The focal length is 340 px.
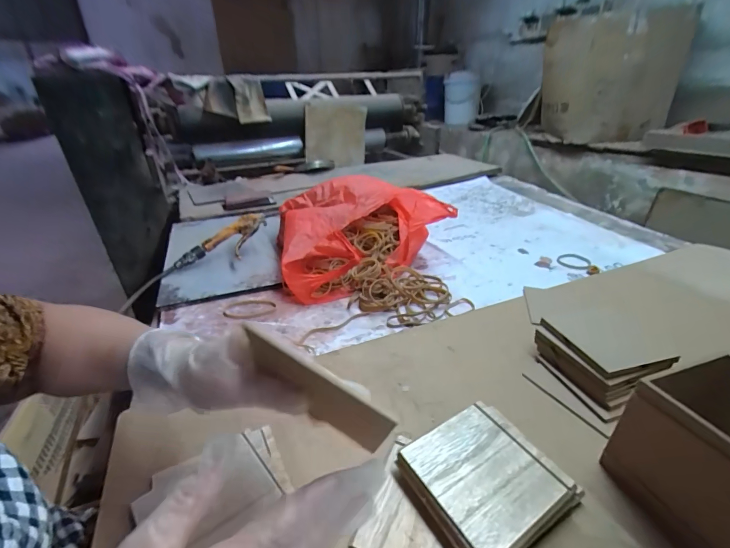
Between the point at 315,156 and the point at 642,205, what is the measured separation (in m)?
1.491

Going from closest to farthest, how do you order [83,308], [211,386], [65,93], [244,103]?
[211,386]
[83,308]
[65,93]
[244,103]

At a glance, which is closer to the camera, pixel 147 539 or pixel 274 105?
pixel 147 539

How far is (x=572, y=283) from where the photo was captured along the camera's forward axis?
629 millimetres

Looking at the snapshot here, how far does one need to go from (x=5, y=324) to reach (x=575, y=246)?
900mm

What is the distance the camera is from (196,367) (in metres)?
0.253

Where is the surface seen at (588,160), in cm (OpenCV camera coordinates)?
(118.0, -59.8, 181.7)

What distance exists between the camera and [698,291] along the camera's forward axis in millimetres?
651

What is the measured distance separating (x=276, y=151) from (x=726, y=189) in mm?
1726

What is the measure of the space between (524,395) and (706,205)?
1596 mm

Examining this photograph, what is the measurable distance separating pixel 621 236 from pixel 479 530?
2.738 feet

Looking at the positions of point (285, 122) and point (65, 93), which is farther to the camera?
point (285, 122)

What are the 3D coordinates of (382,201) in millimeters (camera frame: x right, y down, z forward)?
(38, -155, 741)

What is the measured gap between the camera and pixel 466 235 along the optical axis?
2.737 feet

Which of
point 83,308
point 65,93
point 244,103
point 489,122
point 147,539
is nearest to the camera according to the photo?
point 147,539

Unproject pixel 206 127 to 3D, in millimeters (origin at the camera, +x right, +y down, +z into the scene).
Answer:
(-557, -514, 1208)

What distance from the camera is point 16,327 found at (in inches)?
11.22

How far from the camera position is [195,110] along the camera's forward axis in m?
1.158

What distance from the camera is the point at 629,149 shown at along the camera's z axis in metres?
1.557

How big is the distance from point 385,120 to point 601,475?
5.409ft

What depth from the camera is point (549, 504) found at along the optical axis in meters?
0.276

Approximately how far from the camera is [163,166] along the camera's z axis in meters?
1.188

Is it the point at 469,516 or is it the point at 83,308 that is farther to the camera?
the point at 83,308
